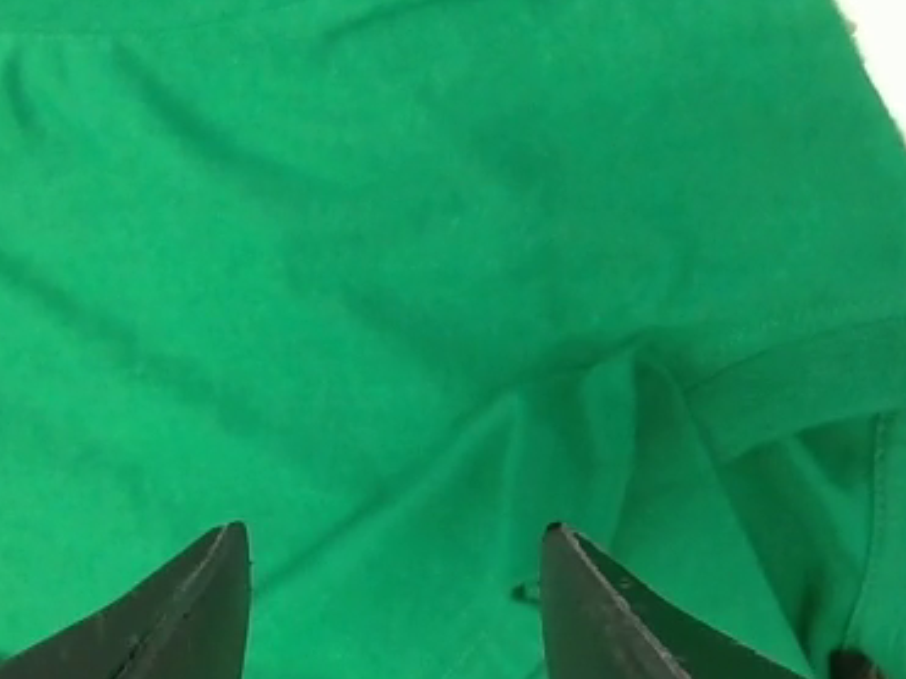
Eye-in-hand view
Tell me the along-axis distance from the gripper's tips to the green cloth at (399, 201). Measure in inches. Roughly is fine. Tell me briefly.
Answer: Roughly 4 inches.
